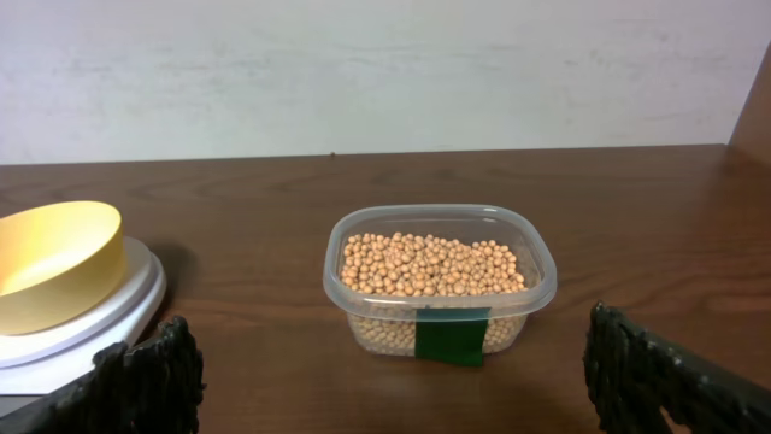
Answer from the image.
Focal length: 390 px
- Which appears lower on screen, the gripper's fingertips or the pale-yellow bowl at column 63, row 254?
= The gripper's fingertips
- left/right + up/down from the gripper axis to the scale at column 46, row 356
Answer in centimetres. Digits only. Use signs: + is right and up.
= [-23.5, -13.1]
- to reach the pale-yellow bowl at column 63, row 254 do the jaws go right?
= No
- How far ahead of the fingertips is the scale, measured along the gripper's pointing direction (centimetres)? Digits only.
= 13.2
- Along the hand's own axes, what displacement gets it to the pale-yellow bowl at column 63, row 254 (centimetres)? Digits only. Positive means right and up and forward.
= [-27.4, -9.8, 21.4]
